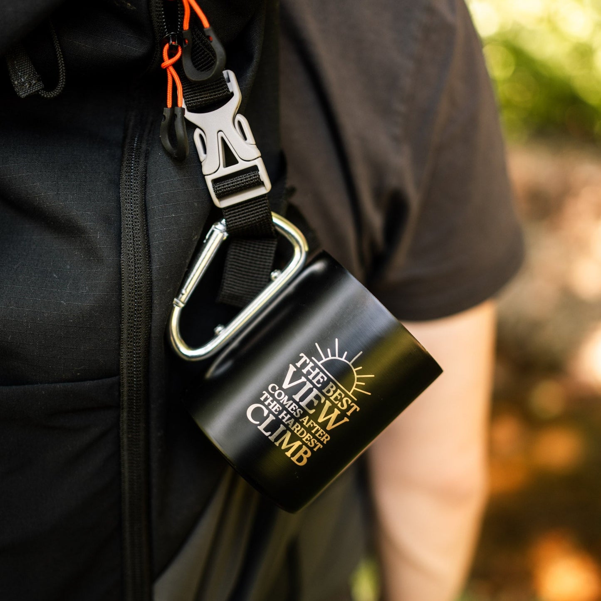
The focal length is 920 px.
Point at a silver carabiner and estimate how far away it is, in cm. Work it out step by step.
Location: (252, 306)
Edges: (174, 346), (296, 227)
Size in pixels = sqrt((296 - 174)^2 + (346 - 227)^2) = 170 px
Actual size: about 6.9 cm
Depth = focal length * actual size / size in pixels = 920 * 6.9 / 170 = 37.3 cm
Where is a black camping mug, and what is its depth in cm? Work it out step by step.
Location: (309, 384)
Edges: (234, 468), (381, 305)
Size in pixels = sqrt((381 - 234)^2 + (468 - 305)^2) = 219 px
Actual size: about 8.6 cm
Depth = focal length * actual size / size in pixels = 920 * 8.6 / 219 = 36.1 cm
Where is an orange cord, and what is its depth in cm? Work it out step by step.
Location: (172, 75)
Edges: (168, 44), (178, 106)
Size in pixels = sqrt((178 - 168)^2 + (106 - 44)^2) = 63 px
Actual size: about 2.3 cm
Depth = focal length * actual size / size in pixels = 920 * 2.3 / 63 = 33.6 cm
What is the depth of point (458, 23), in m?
0.41
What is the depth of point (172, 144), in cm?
35.1
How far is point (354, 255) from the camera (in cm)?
42.5
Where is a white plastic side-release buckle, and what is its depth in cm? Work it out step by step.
Location: (234, 139)
Edges: (223, 71), (240, 202)
Size in pixels = sqrt((240 - 223)^2 + (202 - 71)^2) = 132 px
Actual size: about 5.0 cm
Depth = focal length * actual size / size in pixels = 920 * 5.0 / 132 = 34.8 cm
